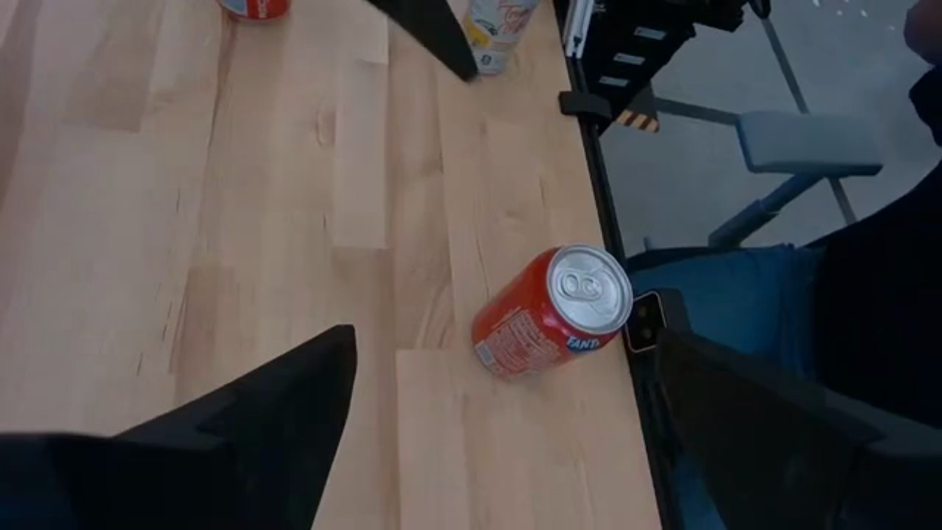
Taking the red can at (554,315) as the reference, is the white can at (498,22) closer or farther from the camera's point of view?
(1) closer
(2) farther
(2) farther
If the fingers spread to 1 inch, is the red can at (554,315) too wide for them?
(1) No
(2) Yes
(2) Yes
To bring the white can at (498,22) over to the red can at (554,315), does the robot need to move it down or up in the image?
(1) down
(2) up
(1) down
